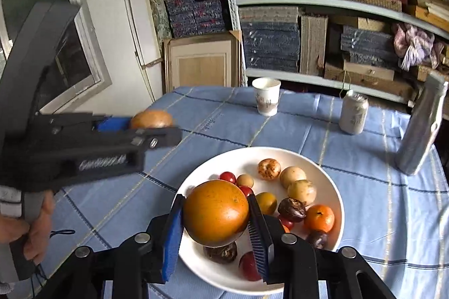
**If the tangerine seen at (319,218) and the orange-brown round fruit seen at (217,213) were lined up directly in front of the lens without changing how far each is from it, which would be at least partly hidden, the tangerine seen at (319,218) or the orange-brown round fruit seen at (217,213)? Return JSON.**
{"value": "the tangerine"}

**If the gripper always grabs whichever remaining object is closest to the camera, would it grab the orange-brown round fruit seen at (217,213) earlier than the tangerine seen at (319,218)? Return JSON.**
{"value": "yes"}

**In image pixel coordinates, with x growing rightward, does the orange-brown round fruit seen at (217,213) have a smaller x value than the tangerine seen at (319,218)? Return JSON.**
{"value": "yes"}

**If the orange-brown round fruit seen at (217,213) were stacked directly on top of the tangerine seen at (319,218), which way would the orange-brown round fruit seen at (217,213) have to shift sideways in the image: left or right? Return JSON.**
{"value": "right"}

